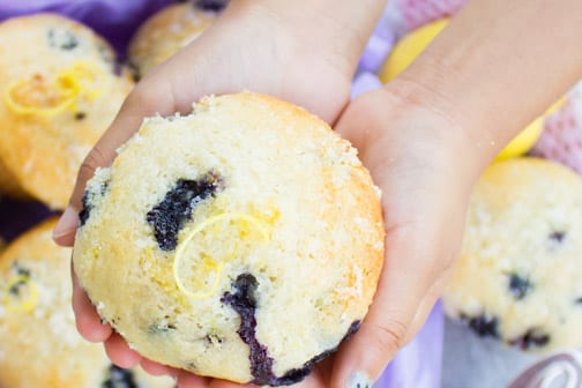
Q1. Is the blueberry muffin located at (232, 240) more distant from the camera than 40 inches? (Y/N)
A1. N

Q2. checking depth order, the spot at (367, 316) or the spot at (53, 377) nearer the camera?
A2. The spot at (367, 316)

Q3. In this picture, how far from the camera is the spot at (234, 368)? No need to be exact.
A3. Approx. 15 inches

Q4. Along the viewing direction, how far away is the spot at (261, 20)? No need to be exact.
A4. Approx. 17 inches

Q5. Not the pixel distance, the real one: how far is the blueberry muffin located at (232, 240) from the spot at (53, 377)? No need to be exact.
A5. Approx. 5 inches

